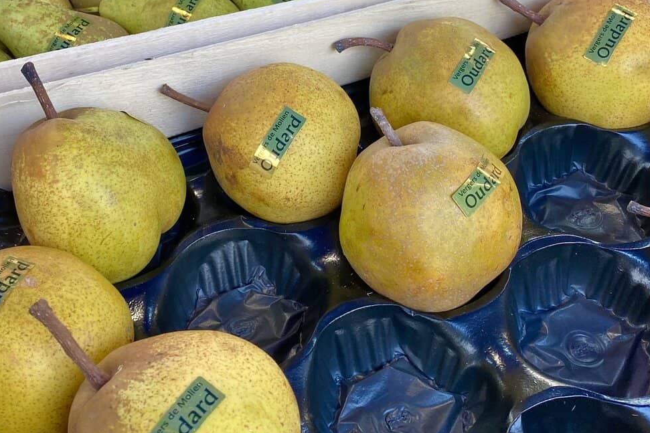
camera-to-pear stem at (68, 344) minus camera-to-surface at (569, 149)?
-0.176 metres.
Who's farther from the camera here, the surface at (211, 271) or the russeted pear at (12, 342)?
The surface at (211, 271).
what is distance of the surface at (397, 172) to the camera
0.485 metres.
